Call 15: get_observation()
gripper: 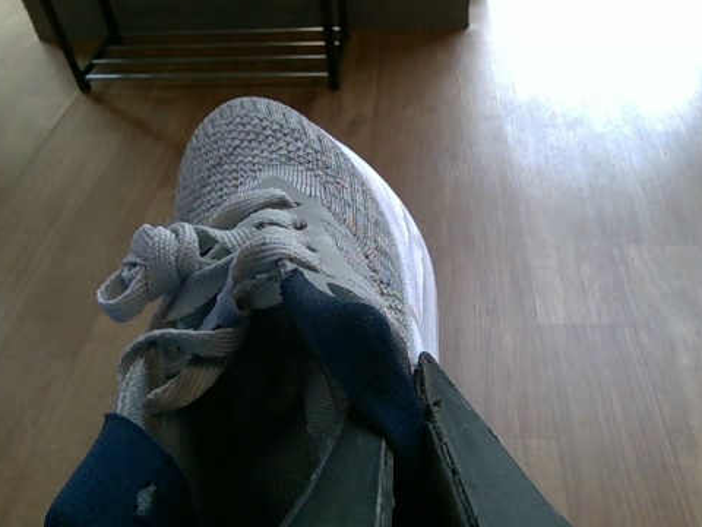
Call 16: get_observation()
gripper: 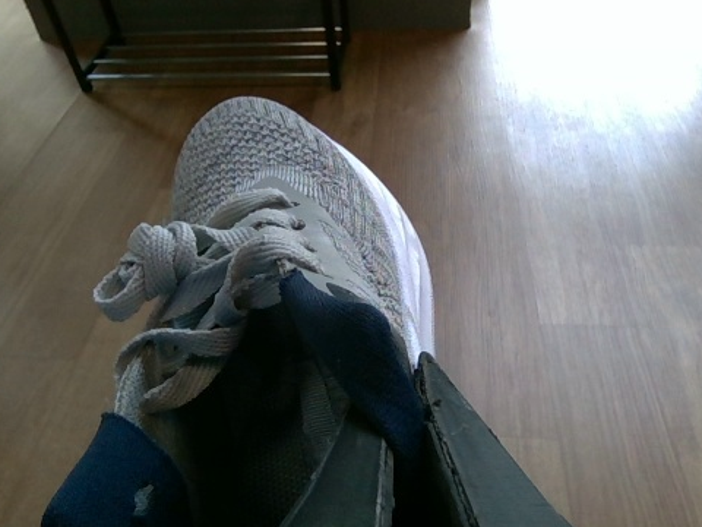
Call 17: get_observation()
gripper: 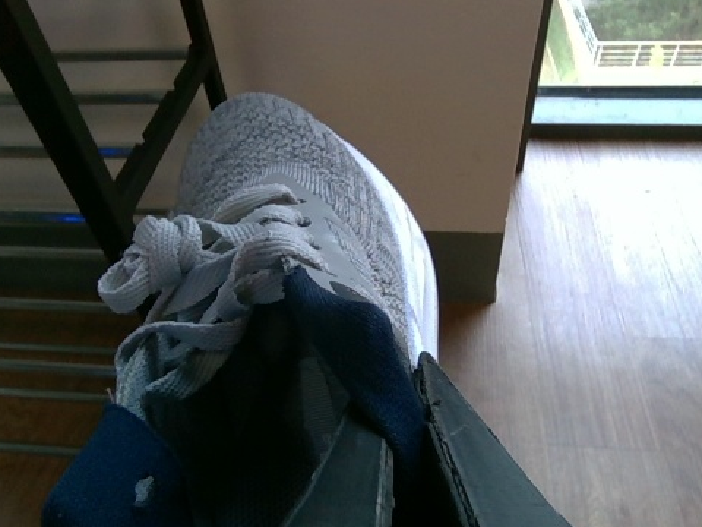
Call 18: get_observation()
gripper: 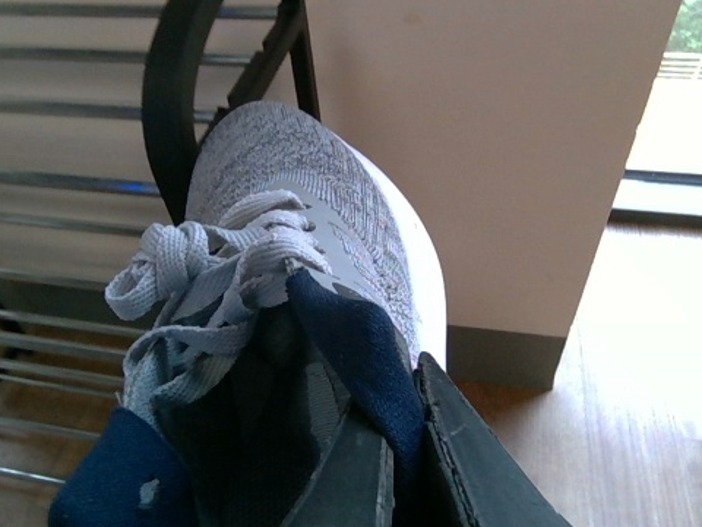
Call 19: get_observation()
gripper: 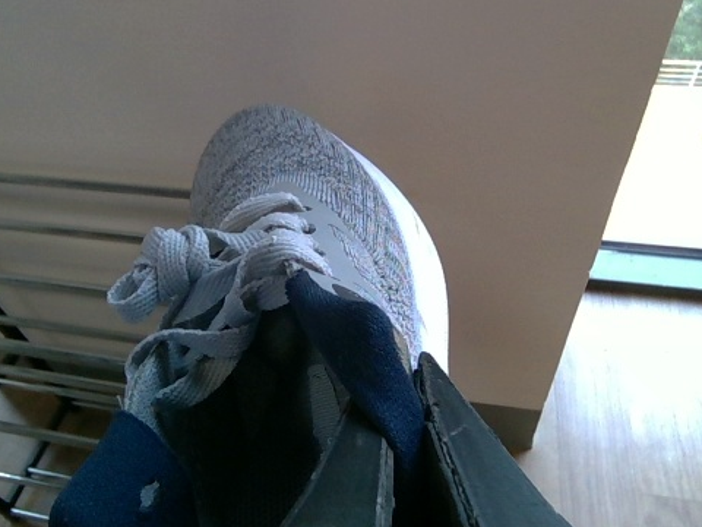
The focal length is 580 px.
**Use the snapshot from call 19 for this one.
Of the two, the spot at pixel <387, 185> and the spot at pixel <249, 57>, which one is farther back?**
the spot at pixel <249, 57>

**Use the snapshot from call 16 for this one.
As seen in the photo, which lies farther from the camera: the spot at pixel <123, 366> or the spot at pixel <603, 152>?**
the spot at pixel <603, 152>

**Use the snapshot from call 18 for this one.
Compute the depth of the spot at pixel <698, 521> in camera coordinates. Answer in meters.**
approximately 0.660 metres

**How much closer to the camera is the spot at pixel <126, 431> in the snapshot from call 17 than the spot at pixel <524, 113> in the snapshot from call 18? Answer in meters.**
0.297 metres

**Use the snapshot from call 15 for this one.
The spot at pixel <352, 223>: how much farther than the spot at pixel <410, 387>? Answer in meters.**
approximately 0.075 metres

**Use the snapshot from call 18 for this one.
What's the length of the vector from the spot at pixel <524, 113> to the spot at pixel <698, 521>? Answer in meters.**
approximately 0.543 metres

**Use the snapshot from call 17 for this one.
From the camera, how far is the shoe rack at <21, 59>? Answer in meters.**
approximately 0.312 metres

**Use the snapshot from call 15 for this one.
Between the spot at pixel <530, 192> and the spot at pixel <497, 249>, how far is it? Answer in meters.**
approximately 0.136 metres

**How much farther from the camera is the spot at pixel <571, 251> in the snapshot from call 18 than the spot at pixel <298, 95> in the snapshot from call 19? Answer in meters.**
0.065 metres

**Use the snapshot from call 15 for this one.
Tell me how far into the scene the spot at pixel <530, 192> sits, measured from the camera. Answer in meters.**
approximately 0.854 metres

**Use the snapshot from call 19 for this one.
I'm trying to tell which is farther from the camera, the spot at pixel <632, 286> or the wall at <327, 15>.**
the spot at pixel <632, 286>

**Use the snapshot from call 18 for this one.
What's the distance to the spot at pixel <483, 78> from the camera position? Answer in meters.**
approximately 0.391 metres

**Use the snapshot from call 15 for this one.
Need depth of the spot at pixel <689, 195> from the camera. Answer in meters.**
approximately 0.835 metres

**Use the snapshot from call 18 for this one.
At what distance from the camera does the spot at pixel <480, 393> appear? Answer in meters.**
approximately 0.755 metres

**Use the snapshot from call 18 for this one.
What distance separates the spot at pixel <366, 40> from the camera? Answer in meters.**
approximately 0.387 metres

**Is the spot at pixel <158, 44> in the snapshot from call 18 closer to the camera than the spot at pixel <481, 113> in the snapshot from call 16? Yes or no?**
yes

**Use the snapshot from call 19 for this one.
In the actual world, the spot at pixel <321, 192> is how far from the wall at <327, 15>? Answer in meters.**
approximately 0.265 metres

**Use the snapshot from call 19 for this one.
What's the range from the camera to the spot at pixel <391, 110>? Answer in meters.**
approximately 0.421 metres

